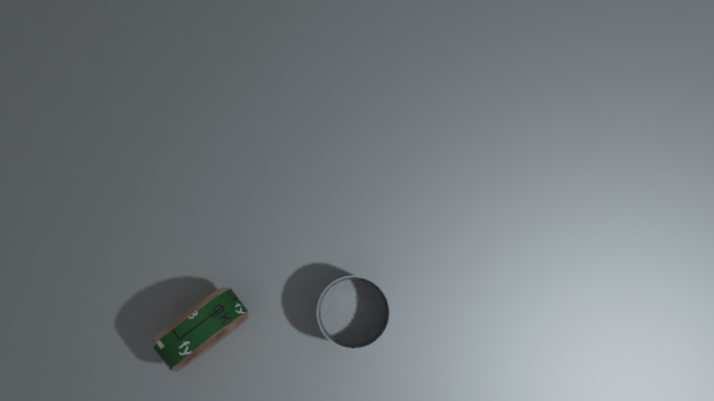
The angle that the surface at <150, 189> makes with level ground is 0 deg.
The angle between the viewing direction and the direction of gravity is 5 deg.
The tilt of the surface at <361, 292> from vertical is 90 deg.
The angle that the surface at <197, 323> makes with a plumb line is 83 deg.
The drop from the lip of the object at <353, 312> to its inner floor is 5 cm.
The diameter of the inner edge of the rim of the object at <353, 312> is 6 cm.
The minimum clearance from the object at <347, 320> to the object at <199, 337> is 6 cm.
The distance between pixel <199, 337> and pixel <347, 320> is 15 cm.
